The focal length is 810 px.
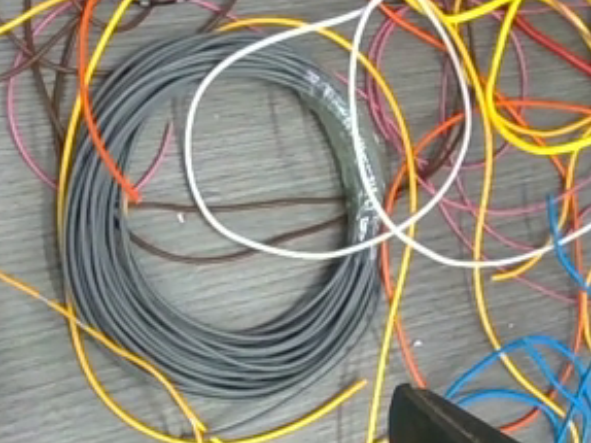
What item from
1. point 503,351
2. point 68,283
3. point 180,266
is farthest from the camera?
point 503,351

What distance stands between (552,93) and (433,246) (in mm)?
82

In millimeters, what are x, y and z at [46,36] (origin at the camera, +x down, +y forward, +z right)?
(-58, 251, -78)

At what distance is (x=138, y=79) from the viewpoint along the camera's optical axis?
0.253 metres

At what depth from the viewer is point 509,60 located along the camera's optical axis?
12.99 inches

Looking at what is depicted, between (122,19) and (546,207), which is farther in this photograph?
(546,207)

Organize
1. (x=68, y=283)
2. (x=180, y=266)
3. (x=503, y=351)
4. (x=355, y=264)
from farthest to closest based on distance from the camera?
1. (x=503, y=351)
2. (x=355, y=264)
3. (x=180, y=266)
4. (x=68, y=283)

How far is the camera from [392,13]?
1.001 ft

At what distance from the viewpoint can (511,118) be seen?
0.330 m

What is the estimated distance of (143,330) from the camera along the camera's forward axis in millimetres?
252

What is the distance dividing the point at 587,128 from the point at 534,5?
0.053m

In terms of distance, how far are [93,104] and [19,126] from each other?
2.4cm

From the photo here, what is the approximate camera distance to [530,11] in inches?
13.18

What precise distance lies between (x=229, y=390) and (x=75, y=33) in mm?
125

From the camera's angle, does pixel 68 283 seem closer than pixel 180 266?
Yes

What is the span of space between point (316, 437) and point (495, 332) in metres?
0.086

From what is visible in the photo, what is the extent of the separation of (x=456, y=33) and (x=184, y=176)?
114 millimetres

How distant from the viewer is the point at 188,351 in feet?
0.856

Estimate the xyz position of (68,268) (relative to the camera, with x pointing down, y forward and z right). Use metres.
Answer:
(0.014, 0.245, -0.070)

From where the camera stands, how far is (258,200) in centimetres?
28.2

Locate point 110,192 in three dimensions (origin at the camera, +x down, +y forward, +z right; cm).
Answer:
(-0.9, 25.0, -5.8)

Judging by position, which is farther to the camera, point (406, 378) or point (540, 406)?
point (540, 406)

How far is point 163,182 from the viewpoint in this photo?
0.874 ft
